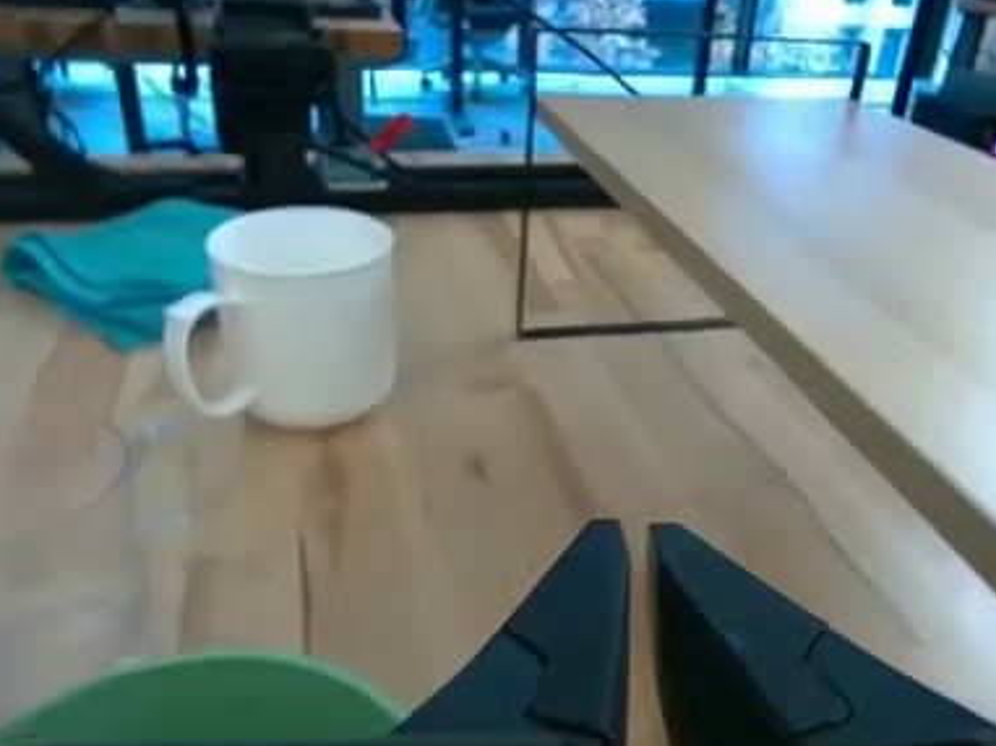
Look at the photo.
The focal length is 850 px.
to bring the handle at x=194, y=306 to the teal cloth at x=113, y=269, closer to camera or farther from camera?
(A) farther
(B) closer
Answer: (A) farther
In image coordinates, is the teal cloth at x=113, y=269 located right or left of the cup?
(A) right
(B) left
Answer: (B) left
Given a maximum jaw aperture of 7cm, is the cup too wide to be grasped between the jaws?
(A) Yes
(B) No
Answer: (A) Yes
State which way the handle must move sideways for it to be horizontally centred in the photo.
(A) right
(B) left
Answer: (A) right
